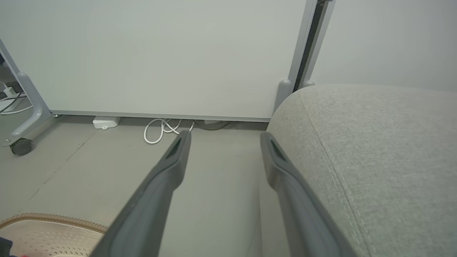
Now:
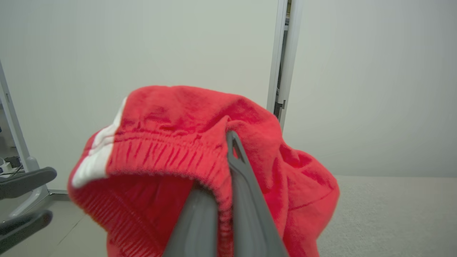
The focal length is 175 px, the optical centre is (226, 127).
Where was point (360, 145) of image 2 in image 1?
[420, 65]
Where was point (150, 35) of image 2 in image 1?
out of view
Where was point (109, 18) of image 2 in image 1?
out of view
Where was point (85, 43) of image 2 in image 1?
out of view
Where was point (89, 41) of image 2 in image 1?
out of view
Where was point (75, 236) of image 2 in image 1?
[82, 155]
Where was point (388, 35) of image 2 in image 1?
out of view
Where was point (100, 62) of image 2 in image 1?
out of view
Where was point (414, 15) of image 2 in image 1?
out of view
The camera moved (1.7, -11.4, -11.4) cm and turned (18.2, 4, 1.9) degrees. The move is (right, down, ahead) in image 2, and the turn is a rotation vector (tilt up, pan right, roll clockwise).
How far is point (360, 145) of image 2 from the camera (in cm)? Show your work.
Match in image 1: (420, 65)
Lens distortion: too large to triangulate
Depth ≈ 72.1 cm
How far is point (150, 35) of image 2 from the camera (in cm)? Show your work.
Match in image 1: out of view, so can't triangulate
Depth ≈ 55.7 cm
